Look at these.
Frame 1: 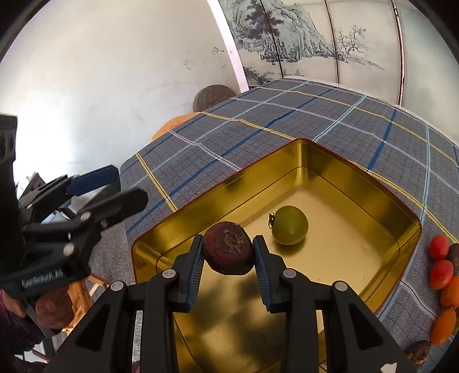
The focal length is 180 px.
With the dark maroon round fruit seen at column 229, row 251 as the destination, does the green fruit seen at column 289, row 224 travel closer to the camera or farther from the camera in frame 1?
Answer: closer
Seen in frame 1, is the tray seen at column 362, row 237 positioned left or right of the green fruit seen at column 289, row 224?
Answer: right
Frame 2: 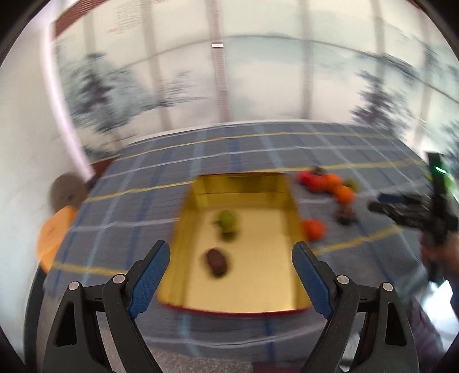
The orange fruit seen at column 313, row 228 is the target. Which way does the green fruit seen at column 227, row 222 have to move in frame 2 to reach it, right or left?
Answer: right
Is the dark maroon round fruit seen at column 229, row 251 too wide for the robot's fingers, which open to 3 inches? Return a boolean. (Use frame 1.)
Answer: false
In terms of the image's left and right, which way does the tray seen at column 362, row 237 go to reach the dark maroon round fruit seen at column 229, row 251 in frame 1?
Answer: left
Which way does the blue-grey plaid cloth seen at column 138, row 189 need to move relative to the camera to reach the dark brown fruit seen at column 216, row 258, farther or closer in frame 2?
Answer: closer
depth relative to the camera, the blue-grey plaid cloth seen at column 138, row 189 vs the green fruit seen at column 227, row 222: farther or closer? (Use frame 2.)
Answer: farther
